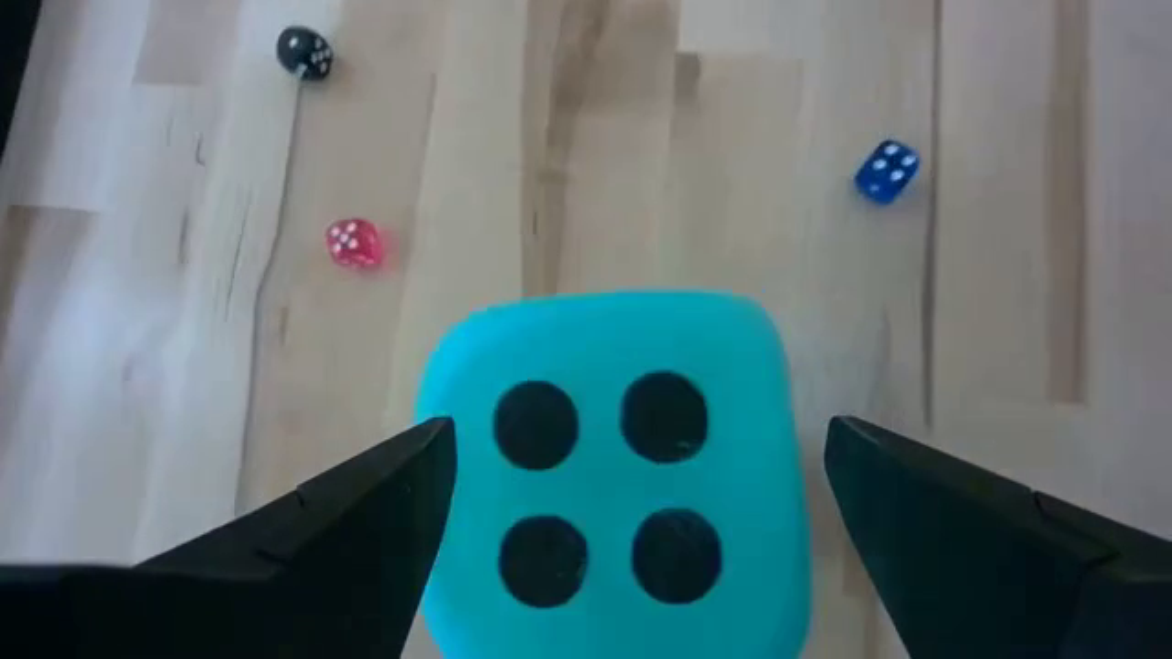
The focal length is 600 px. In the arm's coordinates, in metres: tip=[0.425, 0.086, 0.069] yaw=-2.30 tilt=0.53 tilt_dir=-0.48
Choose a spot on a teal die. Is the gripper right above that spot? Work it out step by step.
Teal die: at (625, 550)
Spot straight below the gripper: (647, 438)
Offset right in the image ≈ -0.003 m
Offset up in the image ≈ -0.020 m
Image right, in the arm's axes = (cos(yaw), sin(yaw)) = (cos(-2.30), sin(-2.30)) = (-0.666, -0.746)
Image up, in the arm's axes = (-sin(yaw), cos(yaw)) = (0.746, -0.666)
Move = offset right · image right + offset up · image up = -0.003 · (-0.666, -0.746) + (-0.020) · (0.746, -0.666) = (-0.013, 0.016) m
Target = tip + move = (0.425, 0.086) + (-0.013, 0.016) = (0.412, 0.102) m
Distance to move = √((-0.013)² + 0.016²) = 0.021 m
Lined up (within 0.02 m)? 0.021 ≥ 0.02, so no
